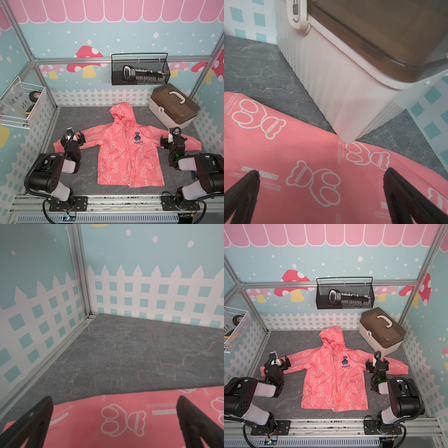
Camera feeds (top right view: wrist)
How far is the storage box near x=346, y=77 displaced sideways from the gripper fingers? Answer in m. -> 0.031 m to the right or so.
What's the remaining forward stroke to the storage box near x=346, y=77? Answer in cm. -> 9.3 cm or so.
